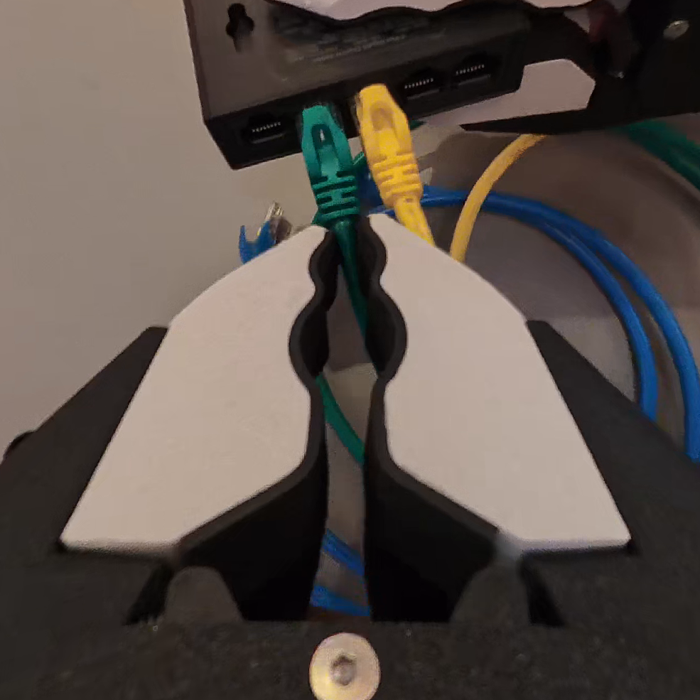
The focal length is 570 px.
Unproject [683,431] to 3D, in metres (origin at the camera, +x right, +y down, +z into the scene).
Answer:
(0.118, 0.026, 0.207)

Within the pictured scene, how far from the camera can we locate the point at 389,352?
0.098 meters

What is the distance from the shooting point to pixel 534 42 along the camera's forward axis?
14.8cm

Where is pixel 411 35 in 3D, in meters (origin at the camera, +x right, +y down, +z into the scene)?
(0.015, -0.078, 0.131)

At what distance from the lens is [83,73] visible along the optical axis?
0.271 metres

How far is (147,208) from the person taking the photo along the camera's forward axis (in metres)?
0.252

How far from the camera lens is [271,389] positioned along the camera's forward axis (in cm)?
8.4

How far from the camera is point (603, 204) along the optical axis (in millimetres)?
225

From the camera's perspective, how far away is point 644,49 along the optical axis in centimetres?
14.4

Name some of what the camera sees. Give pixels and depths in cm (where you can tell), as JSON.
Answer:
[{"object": "blue cord", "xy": [626, 308]}, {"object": "black switch", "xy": [222, 35], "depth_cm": 13.9}]

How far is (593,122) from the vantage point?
0.177 meters
